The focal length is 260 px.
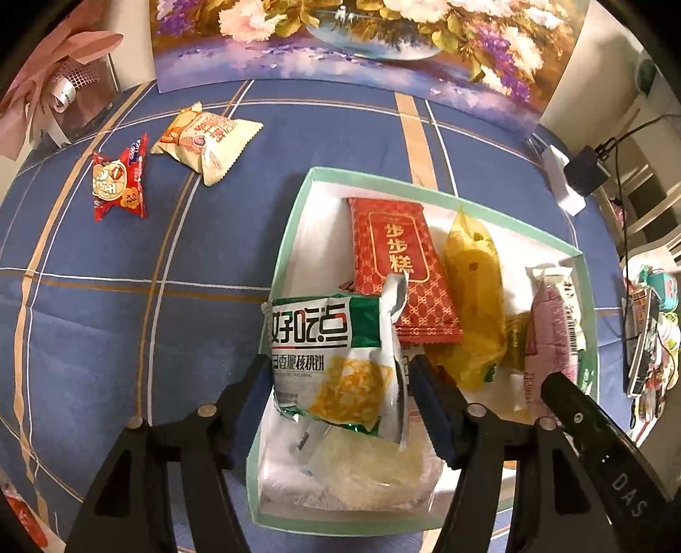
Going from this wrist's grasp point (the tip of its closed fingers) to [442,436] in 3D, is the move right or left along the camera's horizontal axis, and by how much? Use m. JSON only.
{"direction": "right", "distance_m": 0.033}

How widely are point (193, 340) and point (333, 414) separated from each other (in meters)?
0.112

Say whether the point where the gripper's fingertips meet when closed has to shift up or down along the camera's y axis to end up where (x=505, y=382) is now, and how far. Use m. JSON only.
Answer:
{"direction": "down", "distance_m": 0.031}

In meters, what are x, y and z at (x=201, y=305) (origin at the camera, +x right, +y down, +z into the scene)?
(-0.093, 0.009, 0.158)

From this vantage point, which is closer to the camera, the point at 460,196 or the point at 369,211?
the point at 369,211

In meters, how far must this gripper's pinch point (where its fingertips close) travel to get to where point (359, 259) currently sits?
0.054

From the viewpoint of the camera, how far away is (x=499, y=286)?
12.6 cm

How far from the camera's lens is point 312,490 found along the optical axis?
119mm

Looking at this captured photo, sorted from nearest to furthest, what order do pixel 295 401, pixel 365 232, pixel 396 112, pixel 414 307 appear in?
pixel 295 401, pixel 414 307, pixel 365 232, pixel 396 112

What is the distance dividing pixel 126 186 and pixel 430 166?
27.6 cm

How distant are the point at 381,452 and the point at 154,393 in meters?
0.147

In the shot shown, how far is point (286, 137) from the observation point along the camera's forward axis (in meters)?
0.212

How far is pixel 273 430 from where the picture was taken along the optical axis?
129 millimetres

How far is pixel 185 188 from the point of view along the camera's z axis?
0.187m

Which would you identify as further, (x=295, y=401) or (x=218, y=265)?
(x=218, y=265)

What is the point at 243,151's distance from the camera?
20.1cm

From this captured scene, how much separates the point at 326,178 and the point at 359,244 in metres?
0.064

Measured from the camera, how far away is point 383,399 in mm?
87

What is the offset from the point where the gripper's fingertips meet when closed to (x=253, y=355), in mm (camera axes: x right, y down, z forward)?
(-54, 5, 23)

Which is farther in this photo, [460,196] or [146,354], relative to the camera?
[460,196]

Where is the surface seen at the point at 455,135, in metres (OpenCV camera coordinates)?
(0.139, -0.188, 0.251)

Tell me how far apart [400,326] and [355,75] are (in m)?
0.328

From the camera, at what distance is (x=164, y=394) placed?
0.440 ft

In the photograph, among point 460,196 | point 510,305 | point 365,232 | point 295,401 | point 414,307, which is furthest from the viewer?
point 460,196

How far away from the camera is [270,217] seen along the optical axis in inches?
7.15

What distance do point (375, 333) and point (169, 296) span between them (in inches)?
5.80

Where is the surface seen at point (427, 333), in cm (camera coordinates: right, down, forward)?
(4.3, 2.0, 12.2)
